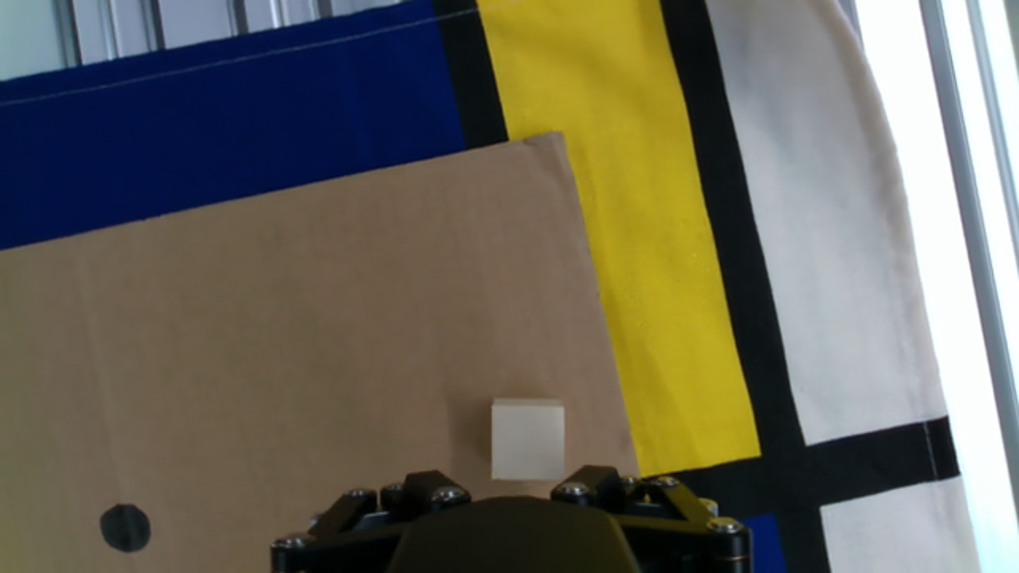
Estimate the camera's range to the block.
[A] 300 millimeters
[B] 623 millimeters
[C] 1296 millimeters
A
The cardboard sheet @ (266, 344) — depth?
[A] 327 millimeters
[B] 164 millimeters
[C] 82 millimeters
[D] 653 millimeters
A
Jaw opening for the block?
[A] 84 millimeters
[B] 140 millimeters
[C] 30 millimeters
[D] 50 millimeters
C
